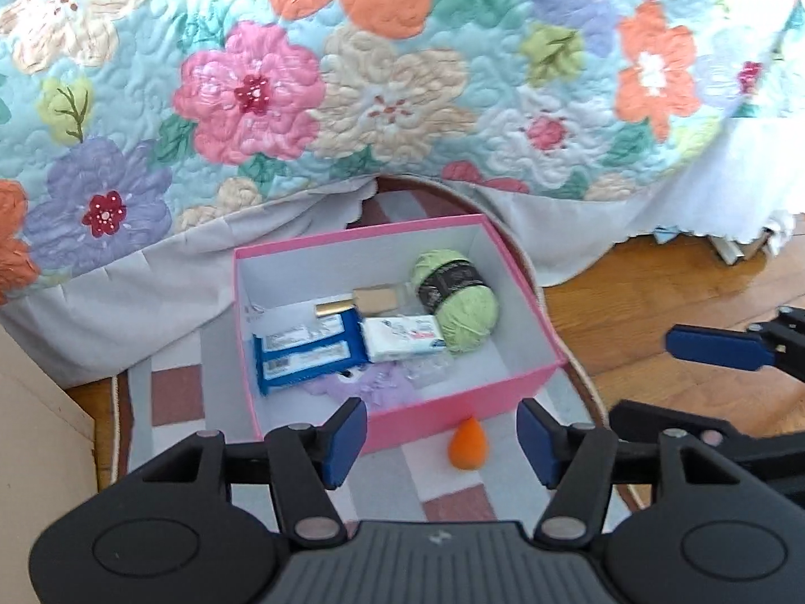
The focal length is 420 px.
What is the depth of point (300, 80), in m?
0.319
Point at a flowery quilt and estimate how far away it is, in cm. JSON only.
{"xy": [154, 100], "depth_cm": 28.5}
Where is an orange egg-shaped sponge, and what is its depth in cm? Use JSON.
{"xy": [469, 448], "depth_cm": 40.4}
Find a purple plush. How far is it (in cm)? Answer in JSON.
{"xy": [382, 384], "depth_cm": 41.9}
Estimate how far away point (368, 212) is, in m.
0.542
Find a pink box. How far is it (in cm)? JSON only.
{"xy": [291, 275], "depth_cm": 45.4}
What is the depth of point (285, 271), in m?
0.447
